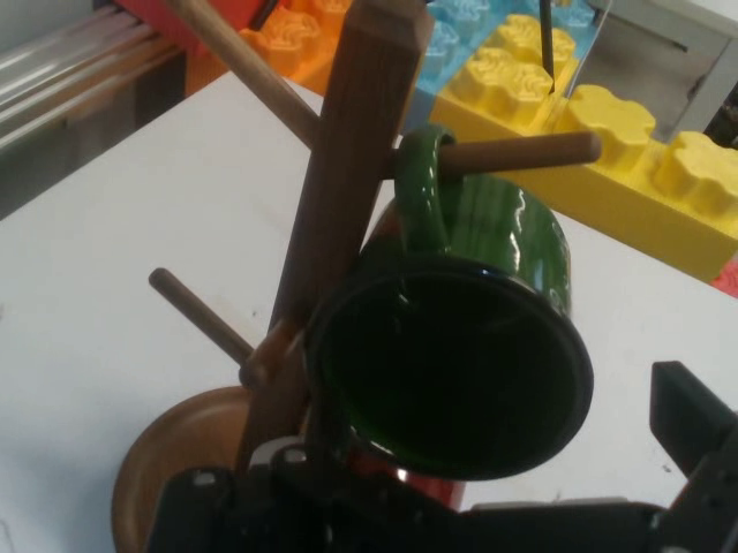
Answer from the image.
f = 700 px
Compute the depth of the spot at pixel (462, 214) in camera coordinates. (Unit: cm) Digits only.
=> 19.2
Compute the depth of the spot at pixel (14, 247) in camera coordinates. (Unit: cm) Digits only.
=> 49.1
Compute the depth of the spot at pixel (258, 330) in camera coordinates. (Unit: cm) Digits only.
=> 49.4
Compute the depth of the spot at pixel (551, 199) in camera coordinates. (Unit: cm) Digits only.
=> 94.2
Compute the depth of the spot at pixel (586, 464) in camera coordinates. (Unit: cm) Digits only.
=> 48.1
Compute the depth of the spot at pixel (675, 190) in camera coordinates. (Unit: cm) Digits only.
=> 88.3
